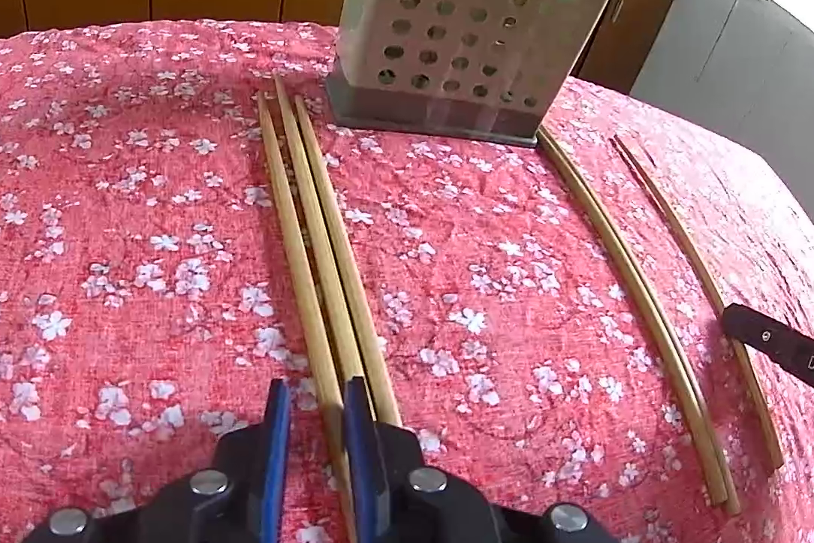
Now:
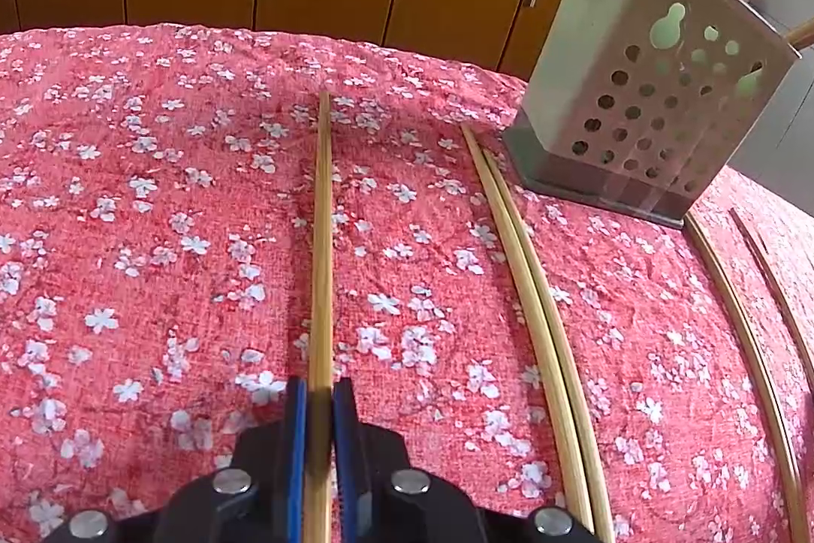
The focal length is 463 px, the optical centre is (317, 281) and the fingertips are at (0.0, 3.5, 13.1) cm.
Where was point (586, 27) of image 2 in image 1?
out of view
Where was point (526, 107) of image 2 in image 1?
[338, 49]
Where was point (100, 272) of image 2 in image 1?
out of view
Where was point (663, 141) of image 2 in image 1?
[482, 57]
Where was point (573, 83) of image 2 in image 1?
[363, 14]
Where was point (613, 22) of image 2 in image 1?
out of view
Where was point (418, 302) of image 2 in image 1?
[198, 237]
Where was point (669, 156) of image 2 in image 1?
[494, 72]
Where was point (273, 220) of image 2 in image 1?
[81, 187]
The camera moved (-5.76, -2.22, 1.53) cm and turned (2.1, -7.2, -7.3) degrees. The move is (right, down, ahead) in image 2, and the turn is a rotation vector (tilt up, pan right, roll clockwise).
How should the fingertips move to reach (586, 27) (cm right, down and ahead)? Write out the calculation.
Match in image 1: out of view, so can't triangulate
Estimated depth ≈ 16.1 cm
Right of the camera ≈ 12.3 cm
Down from the camera ≈ -11.6 cm
Offset = (right, down, depth) - fingertips = (12.3, -11.6, 16.1) - (0.0, 3.5, 13.1) = (12.3, -15.1, 3.0) cm
Would the fingertips close on that exact spot? no
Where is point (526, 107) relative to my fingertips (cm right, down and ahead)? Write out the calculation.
Match in image 1: (338, 49)
Lens distortion: too large to triangulate
Estimated depth ≈ 22.3 cm
Right of the camera ≈ 11.5 cm
Down from the camera ≈ -9.6 cm
Offset = (right, down, depth) - fingertips = (11.5, -9.6, 22.3) - (0.0, 3.5, 13.1) = (11.5, -13.1, 9.2) cm
Would the fingertips close on that exact spot? no
